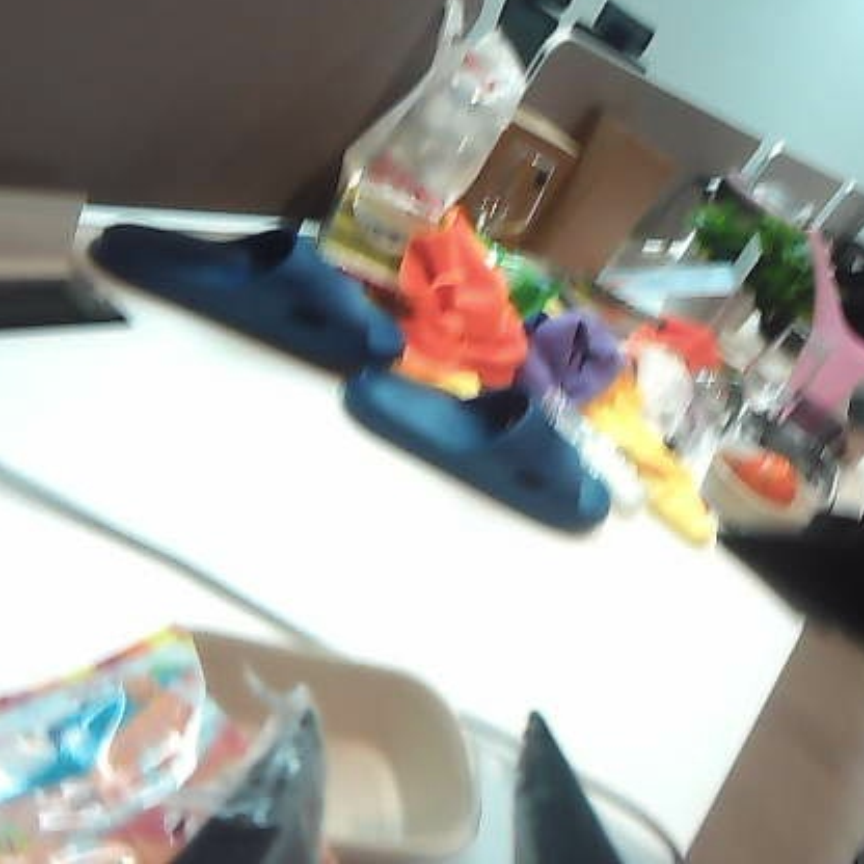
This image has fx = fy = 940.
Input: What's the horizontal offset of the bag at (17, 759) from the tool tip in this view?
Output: 0.129 meters to the left
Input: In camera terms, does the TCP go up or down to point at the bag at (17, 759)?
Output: Down
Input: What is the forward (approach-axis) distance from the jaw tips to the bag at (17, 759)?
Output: 0.112 meters
